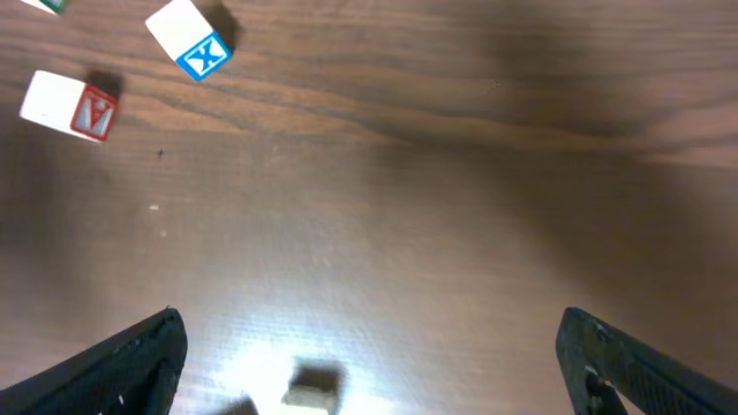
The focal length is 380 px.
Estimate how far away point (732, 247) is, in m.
0.220
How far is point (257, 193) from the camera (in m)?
0.237
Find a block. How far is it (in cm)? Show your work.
Position in the image: (193, 45)
Endpoints: (169, 54), (208, 23)
Apparent size = sqrt((208 - 169)**2 + (54 - 23)**2) = 50 px
Physical size ~ 2.9 cm
Depth = focal length * physical size / apparent size = 380 * 2.9 / 50 = 22.0 cm
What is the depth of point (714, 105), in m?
0.230
